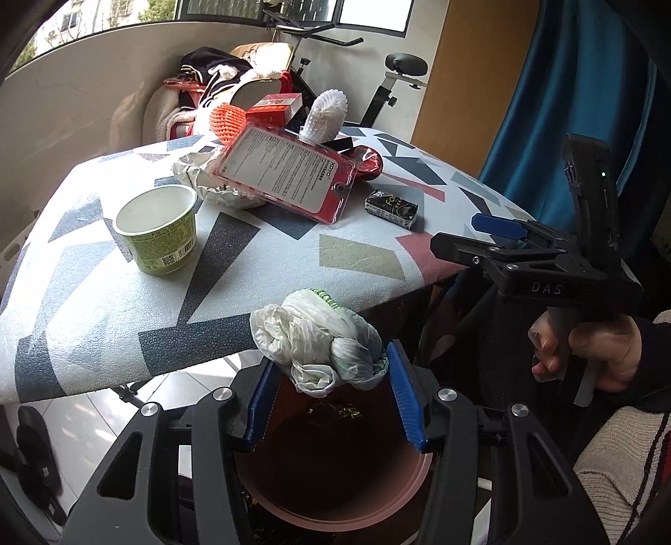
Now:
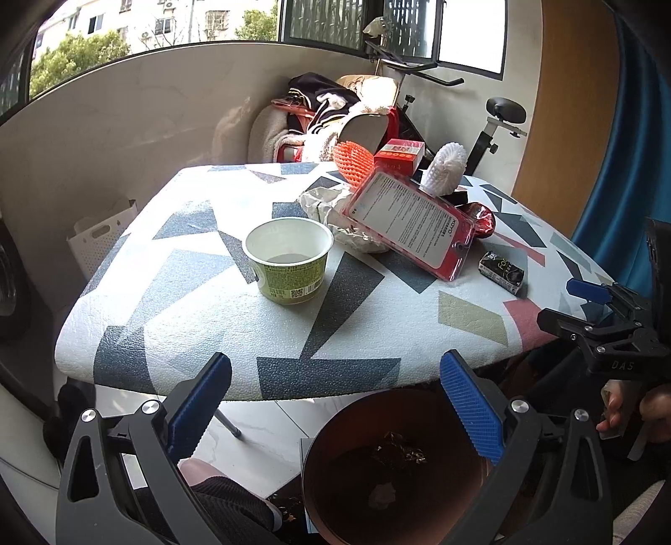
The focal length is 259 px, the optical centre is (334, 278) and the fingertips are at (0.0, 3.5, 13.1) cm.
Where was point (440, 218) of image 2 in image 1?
[316, 162]
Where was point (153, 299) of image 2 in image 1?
[50, 300]
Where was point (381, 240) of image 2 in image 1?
[254, 193]
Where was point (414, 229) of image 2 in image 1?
[288, 177]
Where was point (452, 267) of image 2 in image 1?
[333, 209]
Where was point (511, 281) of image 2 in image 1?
[403, 216]
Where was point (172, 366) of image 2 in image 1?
[71, 362]
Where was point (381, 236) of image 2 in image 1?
[252, 189]
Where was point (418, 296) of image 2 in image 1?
[296, 242]
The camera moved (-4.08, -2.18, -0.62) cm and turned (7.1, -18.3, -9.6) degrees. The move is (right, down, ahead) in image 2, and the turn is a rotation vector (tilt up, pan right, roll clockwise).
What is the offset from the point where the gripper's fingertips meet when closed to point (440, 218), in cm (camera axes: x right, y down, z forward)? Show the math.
Match in image 1: (316, 162)
Lens distortion: too large to triangulate
Estimated depth ≈ 30.9 cm
Right of the camera ≈ 13.7 cm
Down from the camera ≈ -7.9 cm
From the fingertips = (right, down, depth) - fingertips = (13.7, -7.9, 30.9) - (0.0, 3.5, 13.1) = (13.7, -11.4, 17.8) cm
Would the fingertips close on that exact spot? no
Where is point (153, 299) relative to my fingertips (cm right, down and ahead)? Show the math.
Match in image 1: (50, 300)
Lens distortion: too large to triangulate
Estimated depth ≈ 23.2 cm
Right of the camera ≈ -19.8 cm
Down from the camera ≈ 2.2 cm
From the fingertips = (right, down, depth) - fingertips = (-19.8, 2.2, 23.2) - (0.0, 3.5, 13.1) = (-19.8, -1.3, 10.1) cm
Would the fingertips close on that exact spot? no
